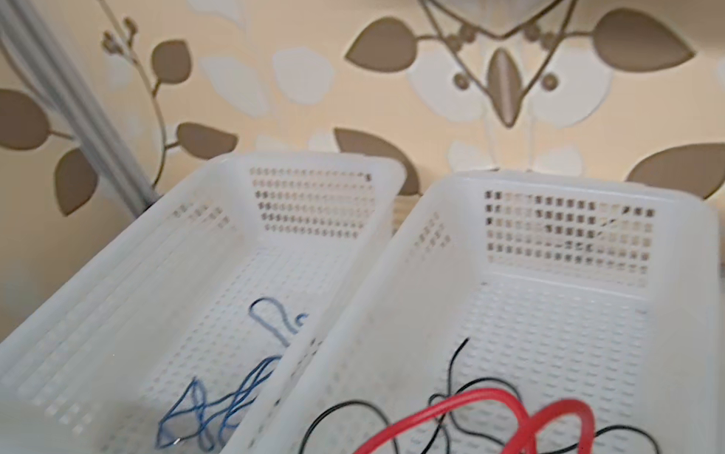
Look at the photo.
**Please verify whether the lens is less than 20 inches from point (95, 245). Reply YES or NO.**
NO

**Need the closer of point (380, 4) and point (672, 228) to the camera.**
Point (672, 228)

**What's the depth to point (472, 55)? Answer in inches.**
Approximately 18.2 inches

**Which of point (388, 29) and point (154, 363) is at the front, depth-wise?**
Point (388, 29)

**Give me the range from the camera to point (145, 412). Answer in inches.**
Approximately 20.7 inches

**What is the Euclidean distance between point (380, 4) and point (388, 29)? Answer in inches.**
Approximately 0.8 inches

